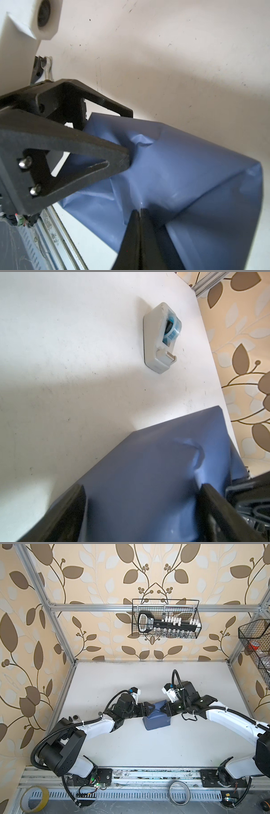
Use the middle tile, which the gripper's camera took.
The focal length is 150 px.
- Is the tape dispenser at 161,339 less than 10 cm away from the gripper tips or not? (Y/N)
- N
